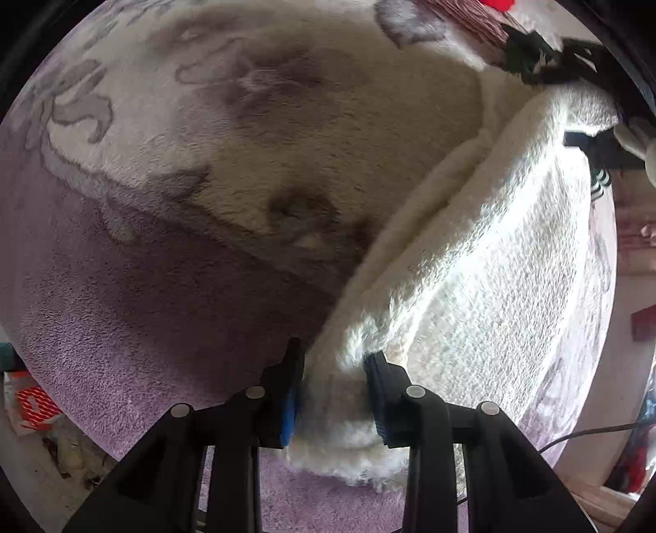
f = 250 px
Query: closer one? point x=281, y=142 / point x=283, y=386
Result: point x=283, y=386
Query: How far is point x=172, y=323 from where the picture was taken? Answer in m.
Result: 0.131
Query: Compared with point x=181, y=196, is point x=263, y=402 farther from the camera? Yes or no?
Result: No.
